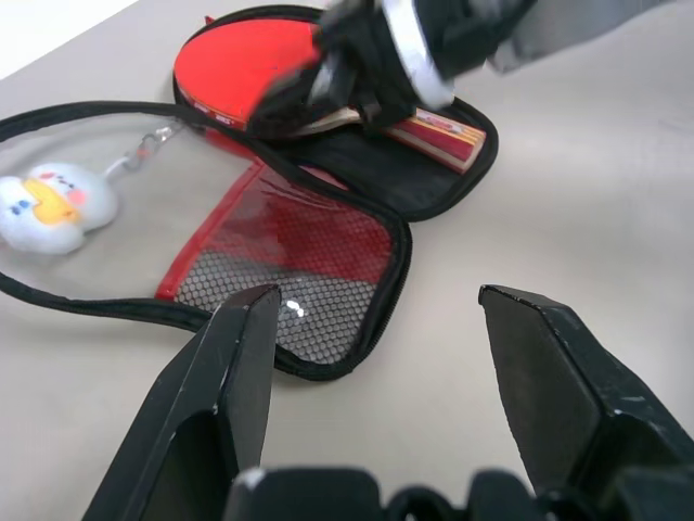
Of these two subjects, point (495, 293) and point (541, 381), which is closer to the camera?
point (541, 381)

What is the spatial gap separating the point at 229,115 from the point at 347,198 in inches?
4.50

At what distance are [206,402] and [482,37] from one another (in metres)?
0.17

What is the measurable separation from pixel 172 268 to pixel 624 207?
0.886ft

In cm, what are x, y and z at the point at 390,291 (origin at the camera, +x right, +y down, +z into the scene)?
(2.3, 1.5, 22.6)

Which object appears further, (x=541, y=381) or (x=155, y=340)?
(x=155, y=340)

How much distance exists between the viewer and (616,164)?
28.4cm

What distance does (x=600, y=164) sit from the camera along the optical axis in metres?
0.28

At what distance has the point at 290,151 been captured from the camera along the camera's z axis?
0.930ft

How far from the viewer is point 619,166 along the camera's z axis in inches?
11.14

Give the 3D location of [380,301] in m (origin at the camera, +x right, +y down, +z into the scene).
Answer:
(0.017, 0.020, 0.224)

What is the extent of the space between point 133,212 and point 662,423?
0.919ft

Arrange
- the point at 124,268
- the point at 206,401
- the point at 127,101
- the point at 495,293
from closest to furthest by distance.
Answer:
the point at 206,401 → the point at 495,293 → the point at 124,268 → the point at 127,101

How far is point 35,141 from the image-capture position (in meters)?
0.30

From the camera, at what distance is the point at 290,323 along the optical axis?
21.6 centimetres

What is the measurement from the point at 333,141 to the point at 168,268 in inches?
5.30

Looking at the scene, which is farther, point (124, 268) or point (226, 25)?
point (226, 25)

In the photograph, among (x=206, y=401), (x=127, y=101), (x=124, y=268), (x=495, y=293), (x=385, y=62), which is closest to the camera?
(x=206, y=401)

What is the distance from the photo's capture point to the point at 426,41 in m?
0.17

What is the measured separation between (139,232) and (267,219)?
0.264 ft

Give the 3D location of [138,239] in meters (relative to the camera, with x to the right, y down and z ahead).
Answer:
(-0.125, -0.015, 0.257)

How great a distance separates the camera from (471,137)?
28.0 centimetres

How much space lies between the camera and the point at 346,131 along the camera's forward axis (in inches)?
11.72
